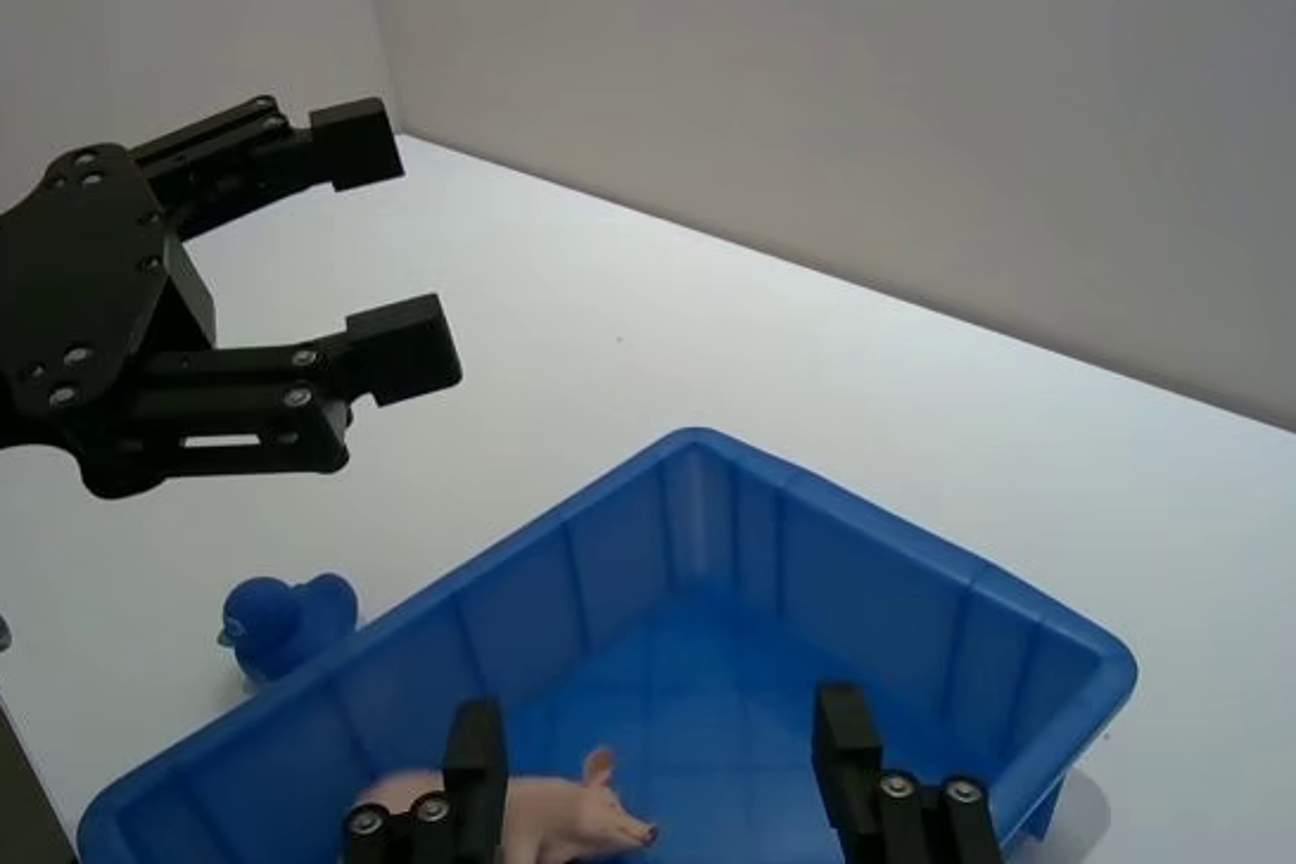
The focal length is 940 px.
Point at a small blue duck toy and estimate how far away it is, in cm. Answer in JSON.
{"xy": [286, 618], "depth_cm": 34.9}
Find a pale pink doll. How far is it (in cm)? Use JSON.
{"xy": [551, 812], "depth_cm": 27.7}
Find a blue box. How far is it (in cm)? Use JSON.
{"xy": [922, 558], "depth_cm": 29.6}
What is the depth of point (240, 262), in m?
0.693
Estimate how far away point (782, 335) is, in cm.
53.8
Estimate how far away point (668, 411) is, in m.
0.495
